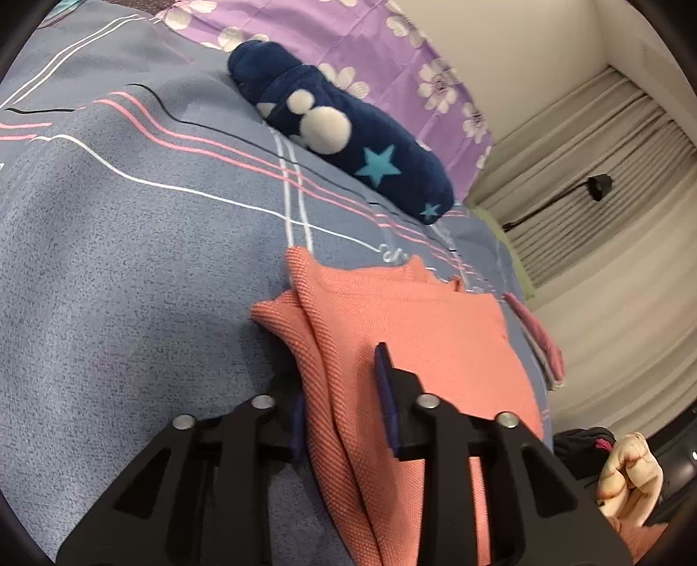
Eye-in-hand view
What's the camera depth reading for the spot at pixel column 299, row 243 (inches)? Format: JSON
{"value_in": 5.9}

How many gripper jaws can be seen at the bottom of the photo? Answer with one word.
Two

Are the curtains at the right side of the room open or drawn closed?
Drawn closed

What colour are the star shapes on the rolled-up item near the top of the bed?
The stars are teal.

